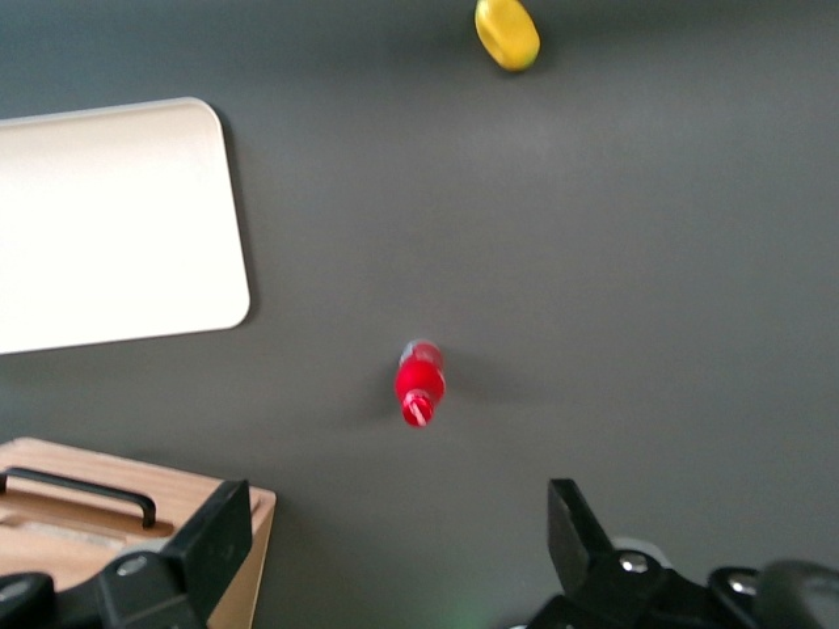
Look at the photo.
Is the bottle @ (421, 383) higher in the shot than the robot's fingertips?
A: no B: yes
B
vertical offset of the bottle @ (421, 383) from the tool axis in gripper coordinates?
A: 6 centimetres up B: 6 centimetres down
B
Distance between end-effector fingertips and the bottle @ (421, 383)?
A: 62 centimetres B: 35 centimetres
B
